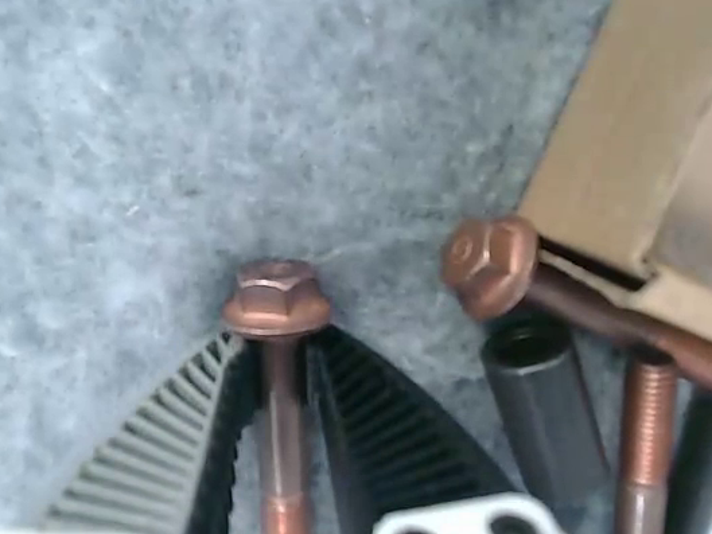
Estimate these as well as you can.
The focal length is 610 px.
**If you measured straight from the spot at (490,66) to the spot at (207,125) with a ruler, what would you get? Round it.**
5 cm

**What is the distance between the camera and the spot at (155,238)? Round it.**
11 cm

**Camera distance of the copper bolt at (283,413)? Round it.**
11 cm

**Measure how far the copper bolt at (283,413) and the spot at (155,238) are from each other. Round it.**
4 cm

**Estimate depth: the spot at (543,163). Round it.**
12 cm

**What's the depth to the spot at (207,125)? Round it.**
11 cm

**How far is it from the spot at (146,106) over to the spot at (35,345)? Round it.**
5 cm

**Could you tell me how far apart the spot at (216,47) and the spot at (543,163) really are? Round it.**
7 cm

